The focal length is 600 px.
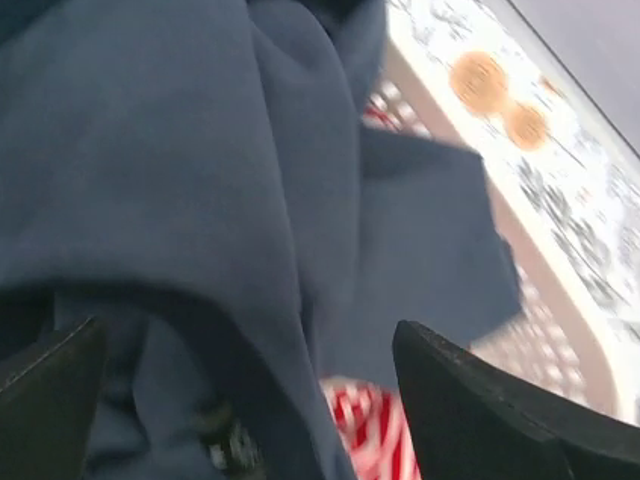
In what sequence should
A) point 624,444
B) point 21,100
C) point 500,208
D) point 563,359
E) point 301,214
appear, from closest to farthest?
point 624,444 → point 21,100 → point 301,214 → point 500,208 → point 563,359

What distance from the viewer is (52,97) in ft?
0.487

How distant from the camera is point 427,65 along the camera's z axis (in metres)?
0.265

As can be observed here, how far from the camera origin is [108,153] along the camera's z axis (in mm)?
151

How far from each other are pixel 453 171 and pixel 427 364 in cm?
10.2

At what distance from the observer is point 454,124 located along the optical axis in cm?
26.5

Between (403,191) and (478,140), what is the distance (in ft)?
0.256

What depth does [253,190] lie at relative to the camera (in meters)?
0.159

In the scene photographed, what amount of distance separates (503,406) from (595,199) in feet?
1.100

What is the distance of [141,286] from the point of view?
15.7 centimetres

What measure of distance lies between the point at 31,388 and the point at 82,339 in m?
0.031

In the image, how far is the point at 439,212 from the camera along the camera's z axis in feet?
0.702

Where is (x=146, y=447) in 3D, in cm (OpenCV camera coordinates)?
(-5.7, 6.8, 18.8)

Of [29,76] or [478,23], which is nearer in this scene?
[29,76]

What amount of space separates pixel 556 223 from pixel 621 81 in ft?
0.316

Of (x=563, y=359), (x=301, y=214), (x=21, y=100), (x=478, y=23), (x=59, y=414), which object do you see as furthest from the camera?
(x=478, y=23)

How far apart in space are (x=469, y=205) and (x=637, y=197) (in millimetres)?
240

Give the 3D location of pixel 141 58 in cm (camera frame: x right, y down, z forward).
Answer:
(-4.7, -4.8, 15.3)

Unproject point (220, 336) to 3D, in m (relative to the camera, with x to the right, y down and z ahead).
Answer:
(-0.028, 0.027, 0.164)

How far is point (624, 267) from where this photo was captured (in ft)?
1.290

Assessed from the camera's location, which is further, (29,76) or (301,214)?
(301,214)

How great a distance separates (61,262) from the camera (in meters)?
0.149
